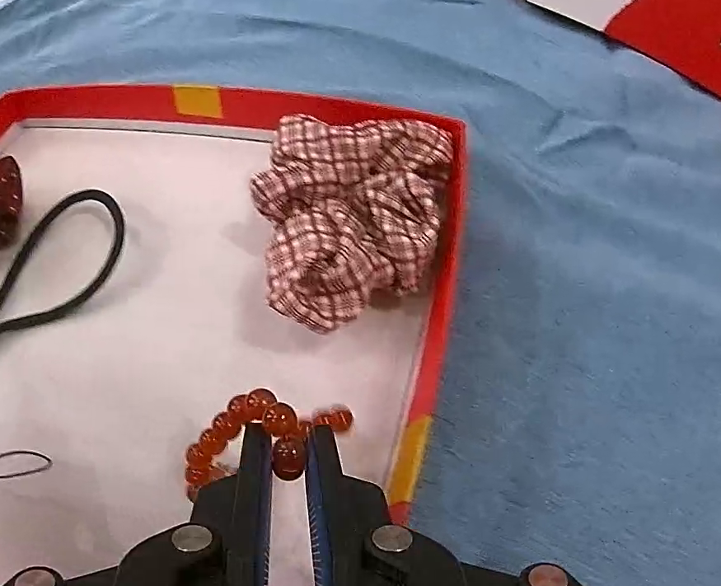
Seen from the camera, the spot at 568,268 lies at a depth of 20.3cm.
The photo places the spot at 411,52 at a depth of 27.9cm.
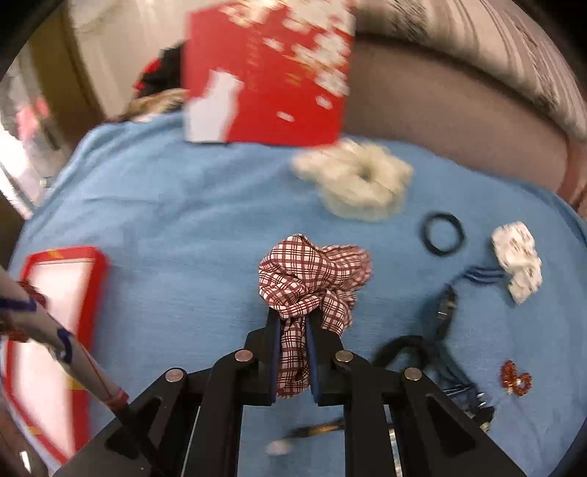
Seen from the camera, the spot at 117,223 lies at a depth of 22.3cm.
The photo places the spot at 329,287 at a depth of 11.8cm.
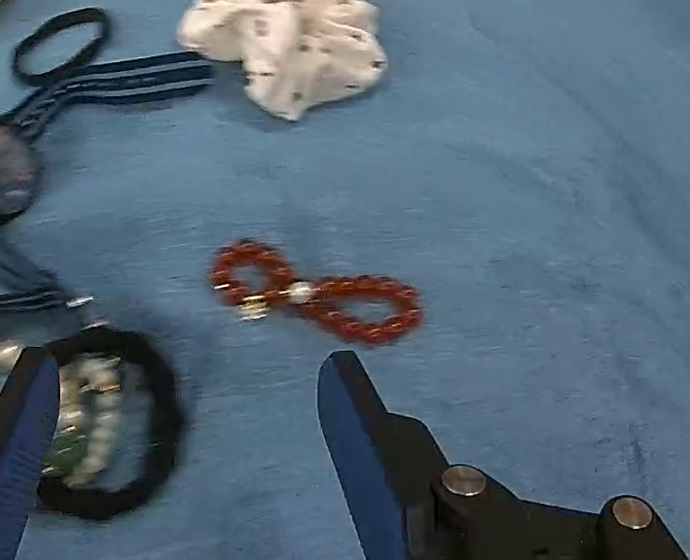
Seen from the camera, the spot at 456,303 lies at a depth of 21.2cm.
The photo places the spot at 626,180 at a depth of 24.8cm.
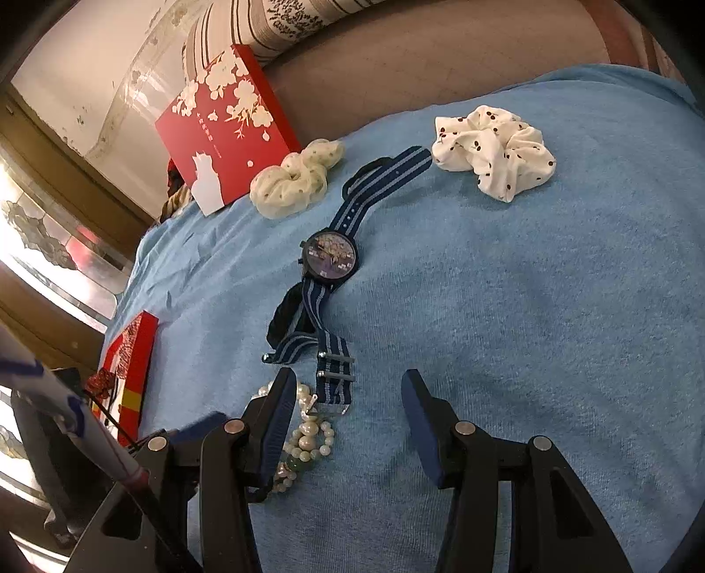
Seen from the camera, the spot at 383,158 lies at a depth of 23.1cm.
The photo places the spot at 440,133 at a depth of 15.8cm.
